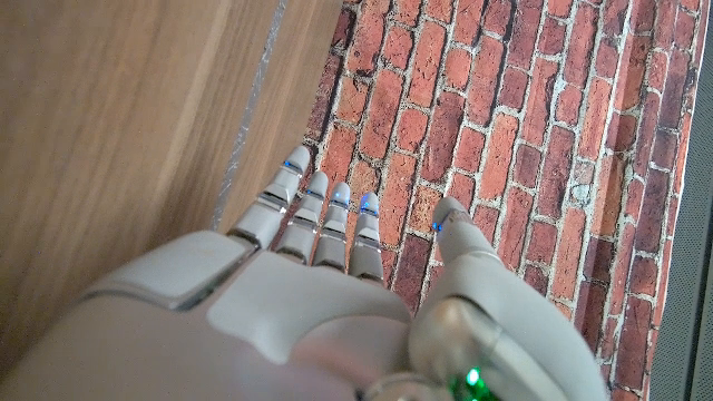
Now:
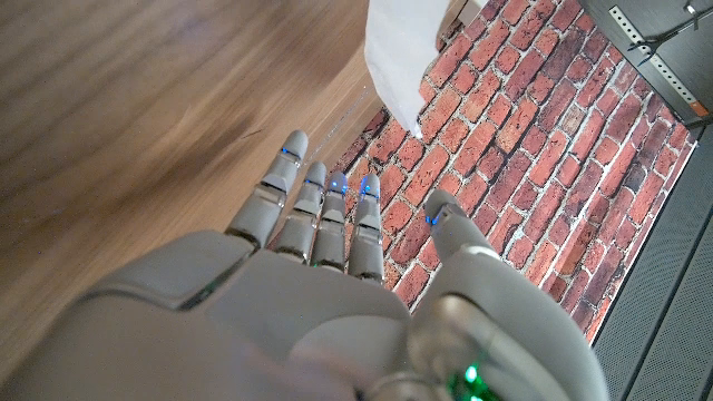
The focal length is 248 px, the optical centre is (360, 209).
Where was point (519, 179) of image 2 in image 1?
[538, 20]
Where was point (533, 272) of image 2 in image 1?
[591, 122]
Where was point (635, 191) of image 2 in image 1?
out of view
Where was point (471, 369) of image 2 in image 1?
moved
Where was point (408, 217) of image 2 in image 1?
[424, 124]
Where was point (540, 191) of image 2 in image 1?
[568, 22]
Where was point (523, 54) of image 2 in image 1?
out of view
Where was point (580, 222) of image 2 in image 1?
[627, 38]
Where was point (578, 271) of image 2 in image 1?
[644, 97]
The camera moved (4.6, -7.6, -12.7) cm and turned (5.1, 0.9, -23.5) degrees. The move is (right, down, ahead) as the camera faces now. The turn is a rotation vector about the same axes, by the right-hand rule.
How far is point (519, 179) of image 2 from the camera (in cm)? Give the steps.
In image 1: (538, 20)
Lens distortion: small, but non-square pixels can throw off triangulation
Estimated depth: about 72.0 cm
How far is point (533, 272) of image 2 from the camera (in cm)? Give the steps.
In image 1: (591, 122)
Lens distortion: small
With the camera's turn undone = (591, 122) rotated by (-5.1, -0.9, 23.5) degrees = (592, 242)
Parallax in x = 592 - 533 = 59 px
Pixels from centre = 592 - 360 = 232 px
Depth = (focal length * move right - pixels from centre * move ahead) / parallax = (248 * 4.6 - 232 * (-12.7)) / 59 = (1140.8 - (-2946.4)) / 59 = 4087.2 / 59 = 69.3 cm
